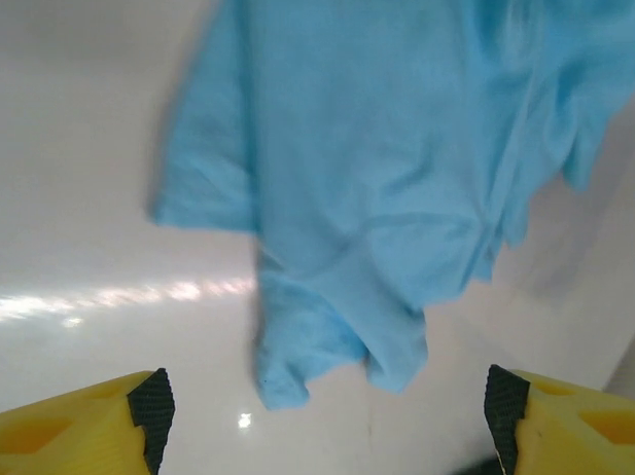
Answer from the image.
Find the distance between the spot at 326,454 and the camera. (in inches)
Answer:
I'd estimate 12.3 in.
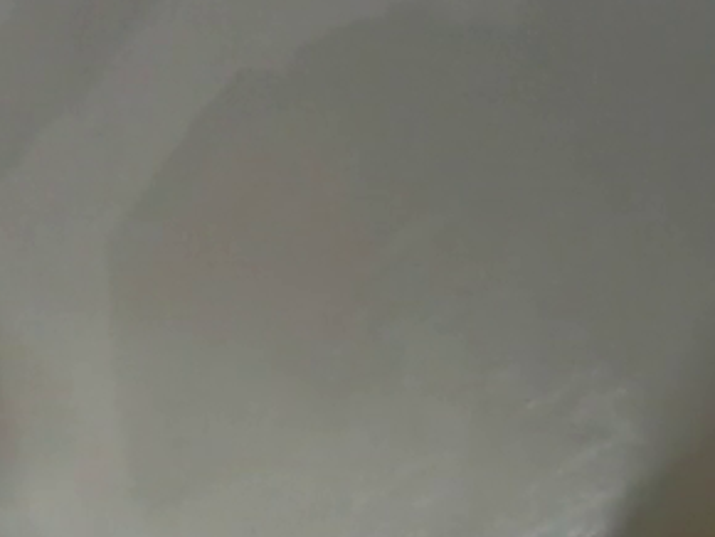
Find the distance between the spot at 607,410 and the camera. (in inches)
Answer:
I'd estimate 3.1 in.
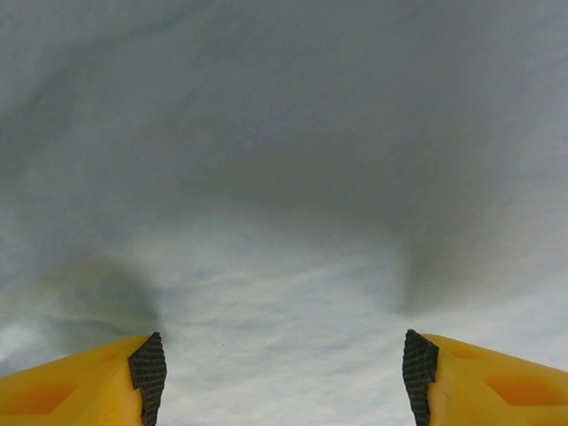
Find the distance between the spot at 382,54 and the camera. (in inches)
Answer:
I'd estimate 2.9 in.
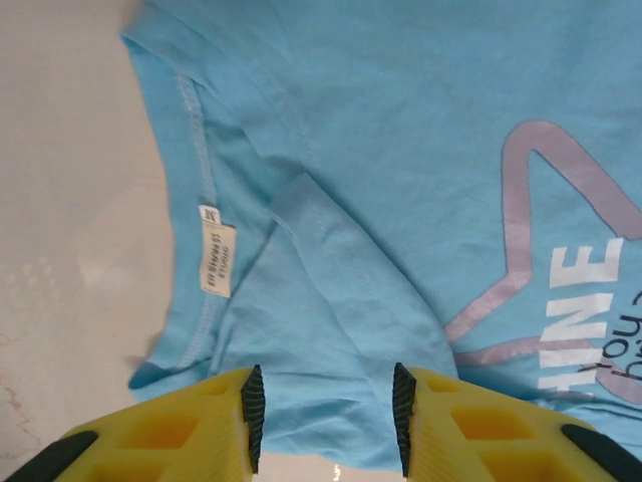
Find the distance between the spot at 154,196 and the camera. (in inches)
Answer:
I'd estimate 7.3 in.
